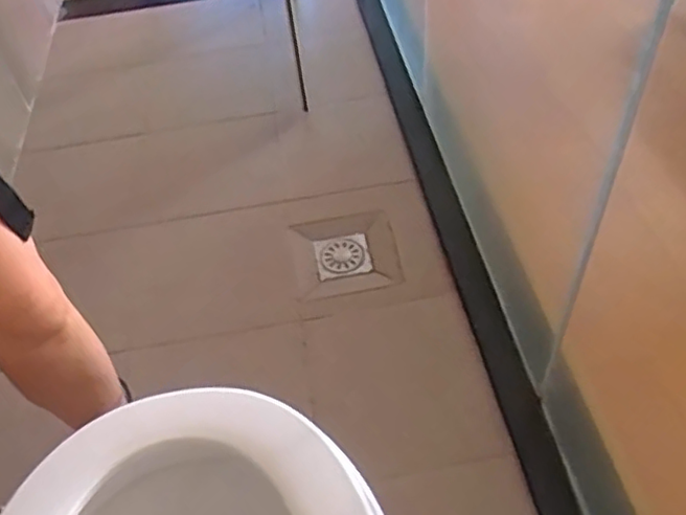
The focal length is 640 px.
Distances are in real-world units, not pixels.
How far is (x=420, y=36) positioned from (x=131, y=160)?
0.83 m

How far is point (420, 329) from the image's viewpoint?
1.14m

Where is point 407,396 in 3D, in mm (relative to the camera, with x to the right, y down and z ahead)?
(108, 232, 1071)

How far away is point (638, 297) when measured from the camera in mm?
1258

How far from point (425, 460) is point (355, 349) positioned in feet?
0.79

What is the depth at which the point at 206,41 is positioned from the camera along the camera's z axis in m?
1.98

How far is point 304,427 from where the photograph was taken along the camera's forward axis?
22.06 inches

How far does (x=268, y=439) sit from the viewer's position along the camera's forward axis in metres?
0.56

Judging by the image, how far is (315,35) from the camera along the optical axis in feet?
6.07

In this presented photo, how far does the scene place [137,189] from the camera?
1.65m

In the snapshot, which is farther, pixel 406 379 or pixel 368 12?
pixel 368 12

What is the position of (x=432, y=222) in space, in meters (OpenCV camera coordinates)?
(0.181, -0.071, 1.290)

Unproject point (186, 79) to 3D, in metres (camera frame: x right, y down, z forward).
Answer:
(-0.460, -0.524, 1.878)

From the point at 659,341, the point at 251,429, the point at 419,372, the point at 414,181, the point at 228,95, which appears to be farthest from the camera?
the point at 228,95

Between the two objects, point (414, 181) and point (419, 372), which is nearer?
point (419, 372)

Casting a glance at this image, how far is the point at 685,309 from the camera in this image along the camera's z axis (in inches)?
45.29

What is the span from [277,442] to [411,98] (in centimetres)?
113.0

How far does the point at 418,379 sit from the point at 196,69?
125.6cm

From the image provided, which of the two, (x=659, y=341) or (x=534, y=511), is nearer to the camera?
(x=534, y=511)

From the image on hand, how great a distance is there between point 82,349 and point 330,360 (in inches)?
20.03

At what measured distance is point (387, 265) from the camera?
124.5 centimetres

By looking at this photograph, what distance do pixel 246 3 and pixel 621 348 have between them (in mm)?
1491

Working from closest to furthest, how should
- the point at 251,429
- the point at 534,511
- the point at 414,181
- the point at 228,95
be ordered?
the point at 251,429 < the point at 534,511 < the point at 414,181 < the point at 228,95
